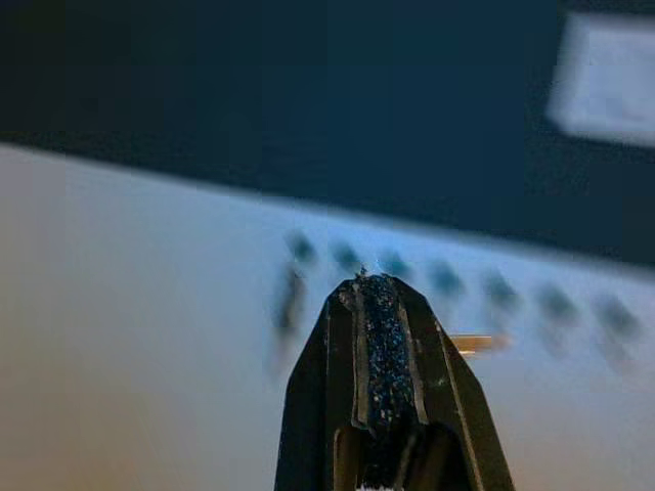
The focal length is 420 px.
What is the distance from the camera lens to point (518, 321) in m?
0.305

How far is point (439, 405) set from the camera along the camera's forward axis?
6.9cm

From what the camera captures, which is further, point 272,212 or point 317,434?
point 272,212

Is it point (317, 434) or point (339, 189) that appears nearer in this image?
point (317, 434)

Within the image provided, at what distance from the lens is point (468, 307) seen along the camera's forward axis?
31.5 cm

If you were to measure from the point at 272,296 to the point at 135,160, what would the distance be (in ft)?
0.620

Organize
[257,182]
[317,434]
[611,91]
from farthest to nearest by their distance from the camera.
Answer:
[257,182]
[611,91]
[317,434]

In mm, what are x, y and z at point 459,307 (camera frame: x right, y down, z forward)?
(100, 51, 317)

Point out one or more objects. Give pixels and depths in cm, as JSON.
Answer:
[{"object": "hooks", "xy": [444, 278], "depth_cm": 32.1}]

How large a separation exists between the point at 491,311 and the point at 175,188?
0.290 metres

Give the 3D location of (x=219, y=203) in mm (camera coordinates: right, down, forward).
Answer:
(-95, -33, 374)

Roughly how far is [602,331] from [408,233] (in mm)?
150

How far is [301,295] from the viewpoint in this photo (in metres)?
0.351

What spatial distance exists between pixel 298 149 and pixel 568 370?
26.6cm

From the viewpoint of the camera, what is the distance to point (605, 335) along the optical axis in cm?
29.0

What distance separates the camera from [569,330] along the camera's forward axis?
0.296 metres

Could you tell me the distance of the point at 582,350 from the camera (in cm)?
29.3

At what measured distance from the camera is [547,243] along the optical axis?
0.304 m
